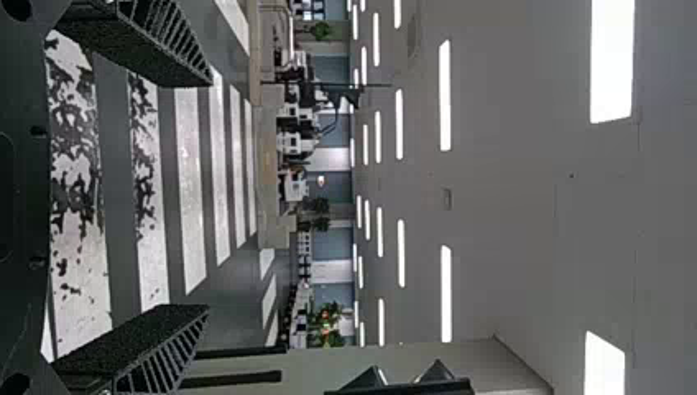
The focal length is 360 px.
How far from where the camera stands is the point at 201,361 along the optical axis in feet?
9.564

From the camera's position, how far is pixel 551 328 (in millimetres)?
2402

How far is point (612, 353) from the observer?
6.216 feet

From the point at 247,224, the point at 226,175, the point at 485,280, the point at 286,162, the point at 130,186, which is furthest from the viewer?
the point at 286,162

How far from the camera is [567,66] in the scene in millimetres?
2167

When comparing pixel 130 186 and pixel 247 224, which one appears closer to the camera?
pixel 130 186

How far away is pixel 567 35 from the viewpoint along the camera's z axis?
2.163 metres

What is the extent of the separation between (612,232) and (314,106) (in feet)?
32.525

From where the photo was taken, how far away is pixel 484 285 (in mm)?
3411

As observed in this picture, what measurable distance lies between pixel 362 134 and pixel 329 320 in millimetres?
6720

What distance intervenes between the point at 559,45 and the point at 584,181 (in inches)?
34.95

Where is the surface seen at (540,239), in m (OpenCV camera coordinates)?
(1.351, 0.309, 2.507)

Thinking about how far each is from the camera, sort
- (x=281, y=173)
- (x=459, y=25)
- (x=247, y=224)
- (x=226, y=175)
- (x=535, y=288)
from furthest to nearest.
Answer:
1. (x=281, y=173)
2. (x=247, y=224)
3. (x=226, y=175)
4. (x=459, y=25)
5. (x=535, y=288)

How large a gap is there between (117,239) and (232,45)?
3885mm

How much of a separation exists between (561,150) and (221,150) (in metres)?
3.580

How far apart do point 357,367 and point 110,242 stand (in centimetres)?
194.6

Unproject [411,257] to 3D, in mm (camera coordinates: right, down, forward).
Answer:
(1100, 1079, 6231)

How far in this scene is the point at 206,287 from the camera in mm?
3645

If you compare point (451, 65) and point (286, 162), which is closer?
point (451, 65)

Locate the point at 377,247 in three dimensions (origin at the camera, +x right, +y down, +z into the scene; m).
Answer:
(0.798, 1.452, 9.996)

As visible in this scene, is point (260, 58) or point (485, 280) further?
point (260, 58)

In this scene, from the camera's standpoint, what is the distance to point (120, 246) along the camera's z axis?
6.933ft

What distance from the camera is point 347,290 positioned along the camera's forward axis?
16.537 meters
